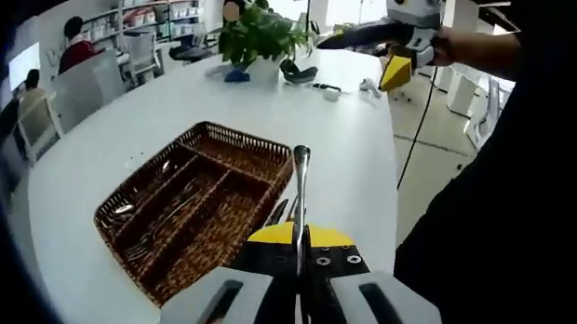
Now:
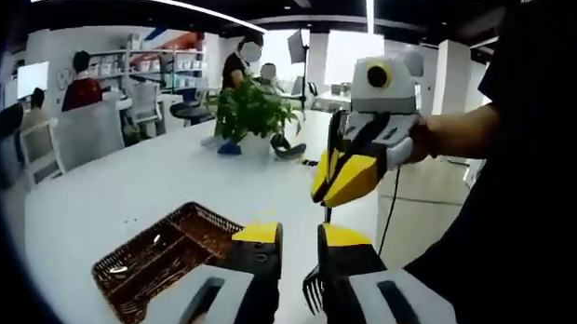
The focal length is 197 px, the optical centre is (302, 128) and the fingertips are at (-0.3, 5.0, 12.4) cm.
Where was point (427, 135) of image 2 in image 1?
[447, 47]
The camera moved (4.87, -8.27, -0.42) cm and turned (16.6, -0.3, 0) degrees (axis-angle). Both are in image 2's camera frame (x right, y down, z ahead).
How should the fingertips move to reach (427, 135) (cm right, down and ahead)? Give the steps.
In image 1: (447, 47)
Lens distortion: too large to triangulate
Depth ≈ 22.5 cm
Right of the camera ≈ 16.8 cm
Down from the camera ≈ 0.9 cm
Offset = (right, down, depth) − fingertips = (16.8, 0.9, 22.5) − (-0.3, 5.0, 12.4) = (17.1, -4.1, 10.1) cm
Between the fingers? no
